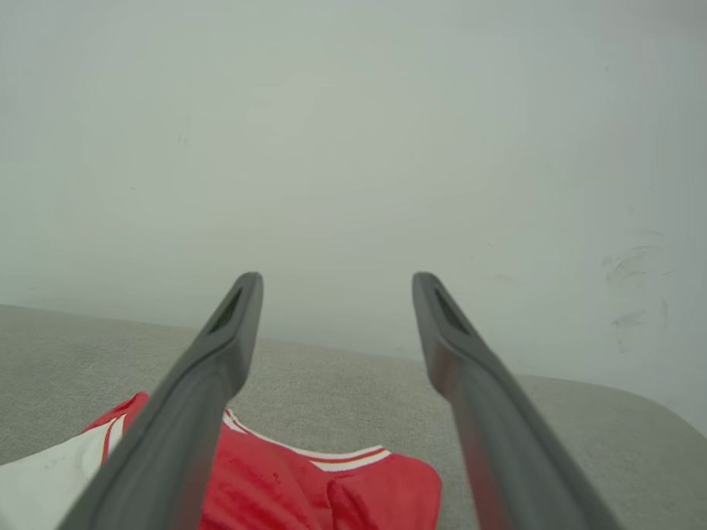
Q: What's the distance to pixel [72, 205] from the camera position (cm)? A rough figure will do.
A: Roughly 67 centimetres
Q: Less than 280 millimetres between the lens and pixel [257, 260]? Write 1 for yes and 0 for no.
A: 0
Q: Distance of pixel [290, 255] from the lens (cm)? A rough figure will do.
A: Roughly 65 centimetres
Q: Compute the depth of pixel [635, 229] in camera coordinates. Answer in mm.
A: Roughly 583 millimetres
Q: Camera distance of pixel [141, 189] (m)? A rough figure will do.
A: Roughly 0.64 metres
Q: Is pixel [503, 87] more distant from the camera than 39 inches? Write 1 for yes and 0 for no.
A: 0
